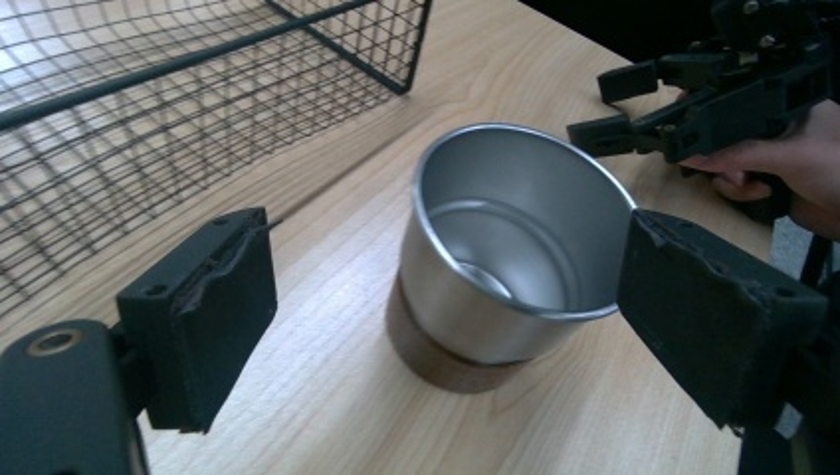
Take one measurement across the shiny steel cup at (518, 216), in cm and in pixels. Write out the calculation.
True size ≈ 8.6 cm
Edge pixels: (493, 365), (533, 131)
Size in pixels = √((533 - 493)² + (365 - 131)²) = 237 px
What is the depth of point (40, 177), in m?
0.20
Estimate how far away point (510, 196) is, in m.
0.18
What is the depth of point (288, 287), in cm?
19.2
